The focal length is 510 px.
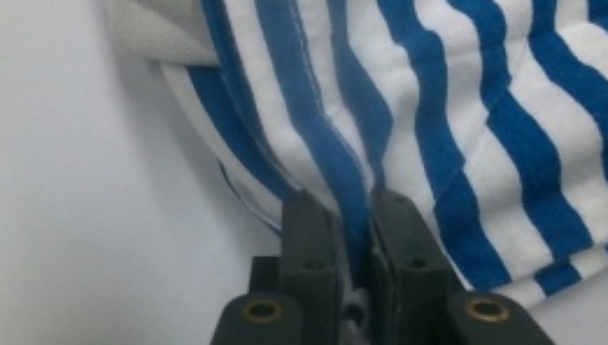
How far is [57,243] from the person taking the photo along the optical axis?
0.387 ft

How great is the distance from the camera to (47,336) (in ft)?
0.351

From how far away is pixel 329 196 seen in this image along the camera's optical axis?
95 mm

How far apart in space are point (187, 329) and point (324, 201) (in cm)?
4.3

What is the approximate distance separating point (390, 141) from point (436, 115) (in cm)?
1.4

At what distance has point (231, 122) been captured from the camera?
10.2 cm

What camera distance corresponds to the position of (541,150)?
10.6cm

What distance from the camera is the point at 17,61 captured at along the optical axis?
0.145 metres

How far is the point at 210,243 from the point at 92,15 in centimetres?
8.4

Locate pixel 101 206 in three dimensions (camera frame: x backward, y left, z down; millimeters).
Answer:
(-123, 49, 8)

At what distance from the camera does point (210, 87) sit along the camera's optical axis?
104mm

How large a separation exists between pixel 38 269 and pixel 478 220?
0.099 m

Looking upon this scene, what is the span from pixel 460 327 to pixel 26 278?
0.097 m

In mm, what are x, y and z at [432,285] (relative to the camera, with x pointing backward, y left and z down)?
(-74, -19, 17)

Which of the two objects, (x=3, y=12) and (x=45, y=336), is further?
(x=3, y=12)

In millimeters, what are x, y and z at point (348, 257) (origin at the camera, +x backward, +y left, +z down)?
(-93, -8, 16)

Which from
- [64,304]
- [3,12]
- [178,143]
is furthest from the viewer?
[3,12]

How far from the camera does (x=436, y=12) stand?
12.6 centimetres

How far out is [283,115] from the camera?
3.67 inches

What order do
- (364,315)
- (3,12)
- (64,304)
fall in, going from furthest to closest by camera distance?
(3,12)
(64,304)
(364,315)

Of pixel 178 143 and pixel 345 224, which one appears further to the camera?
pixel 178 143

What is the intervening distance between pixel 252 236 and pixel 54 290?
49 mm

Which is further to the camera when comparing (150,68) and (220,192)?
(150,68)
